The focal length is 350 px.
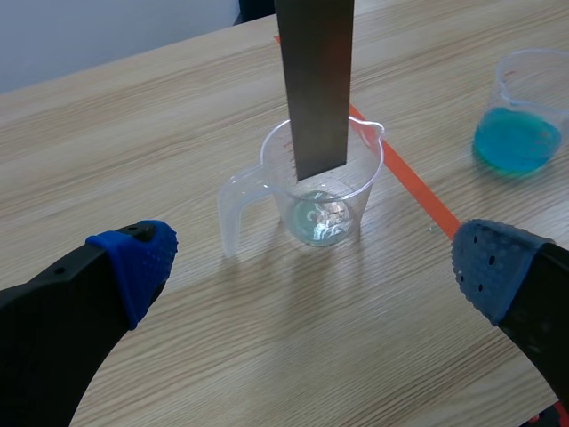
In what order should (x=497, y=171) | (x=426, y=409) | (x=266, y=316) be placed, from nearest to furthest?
(x=426, y=409) < (x=266, y=316) < (x=497, y=171)

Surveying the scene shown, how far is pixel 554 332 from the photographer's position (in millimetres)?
77

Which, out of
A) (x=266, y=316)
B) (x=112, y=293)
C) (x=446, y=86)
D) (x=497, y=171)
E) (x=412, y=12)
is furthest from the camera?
(x=412, y=12)

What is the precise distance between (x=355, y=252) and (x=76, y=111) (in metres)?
0.400

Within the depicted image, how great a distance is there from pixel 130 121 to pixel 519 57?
0.430 meters

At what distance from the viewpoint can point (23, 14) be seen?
706 millimetres

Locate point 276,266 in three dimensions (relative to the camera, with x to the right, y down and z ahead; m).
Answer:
(-0.010, 0.041, 0.313)

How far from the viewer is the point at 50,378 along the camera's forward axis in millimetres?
68

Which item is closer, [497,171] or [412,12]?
[497,171]

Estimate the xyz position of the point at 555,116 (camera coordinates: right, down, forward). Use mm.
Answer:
(230, -89, 297)

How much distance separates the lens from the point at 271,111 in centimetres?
42.7

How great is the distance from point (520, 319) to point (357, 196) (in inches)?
6.93

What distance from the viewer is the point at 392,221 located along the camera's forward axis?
330 mm

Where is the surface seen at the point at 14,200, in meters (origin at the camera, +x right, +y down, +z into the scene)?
(-0.296, -0.021, 0.375)

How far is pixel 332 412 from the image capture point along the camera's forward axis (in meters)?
0.249

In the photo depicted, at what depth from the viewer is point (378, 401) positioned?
25.1 centimetres

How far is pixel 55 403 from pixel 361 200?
0.767ft

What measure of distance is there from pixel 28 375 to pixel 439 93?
469 millimetres

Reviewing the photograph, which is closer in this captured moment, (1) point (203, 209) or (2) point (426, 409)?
(2) point (426, 409)

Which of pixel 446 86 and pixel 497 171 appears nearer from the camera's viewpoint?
pixel 497 171

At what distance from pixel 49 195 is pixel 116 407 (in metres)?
0.243

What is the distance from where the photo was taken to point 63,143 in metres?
0.419

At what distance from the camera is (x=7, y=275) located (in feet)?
1.065
